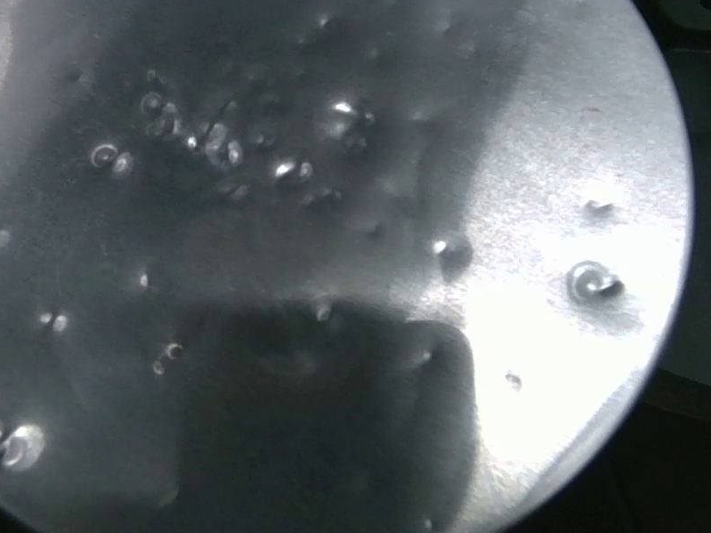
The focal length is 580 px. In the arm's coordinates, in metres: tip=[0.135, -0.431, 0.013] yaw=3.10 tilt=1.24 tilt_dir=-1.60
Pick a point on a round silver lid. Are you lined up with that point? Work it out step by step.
Round silver lid: at (271, 171)
Going straight down, the gripper lands at: (279, 291)
Error right in the image ~ 0.003 m
Error up in the image ~ -0.009 m (measured parallel to the ground, though from here the point appears above the landing spot)
Image right, in the arm's axes = (cos(yaw), sin(yaw)) = (cos(3.10), sin(3.10)) = (-0.999, 0.042)
Image up, in the arm's axes = (-sin(yaw), cos(yaw)) = (-0.042, -0.999)
Move = error right * image right + error up * image up = 0.003 * (-0.999, 0.042) + (-0.009) * (-0.042, -0.999) = (-0.003, 0.009) m
Target = tip + move = (0.135, -0.431) + (-0.003, 0.009) = (0.132, -0.422) m
Length of the move = sqrt((-0.003)**2 + 0.009**2) = 0.009 m
Lined up (within 0.02 m)? 0.009 < 0.02, so yes
